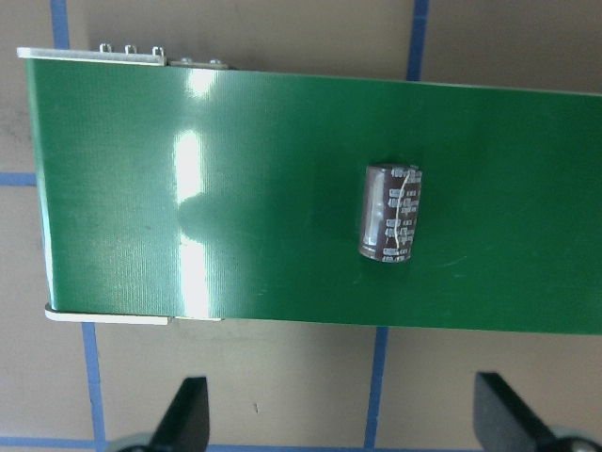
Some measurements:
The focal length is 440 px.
find the forward offset of the capacitor @ (391, 190) from the fingertips along the approach axis
Measure in inches. Just the number.
=> 3.4
Give the lateral move that would center the gripper on the capacitor @ (391, 190). Measure in inches.
=> 1.4 right
In the tool frame, what's the up-or-down component of the offset to the capacitor @ (391, 190) from the tool axis in inches?
=> 2.7 up
